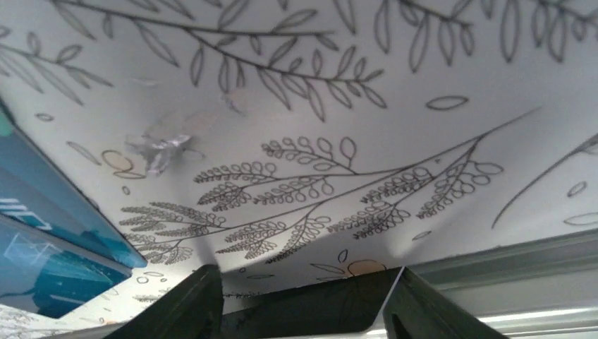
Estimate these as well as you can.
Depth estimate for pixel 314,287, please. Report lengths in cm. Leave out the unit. 9.4
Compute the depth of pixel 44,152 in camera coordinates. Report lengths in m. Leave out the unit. 0.062
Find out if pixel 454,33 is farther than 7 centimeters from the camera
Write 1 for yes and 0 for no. 0
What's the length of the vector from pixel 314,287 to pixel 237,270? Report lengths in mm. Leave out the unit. 25
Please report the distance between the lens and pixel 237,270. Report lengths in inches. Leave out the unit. 3.7
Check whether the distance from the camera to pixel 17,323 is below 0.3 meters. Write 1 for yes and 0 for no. 1
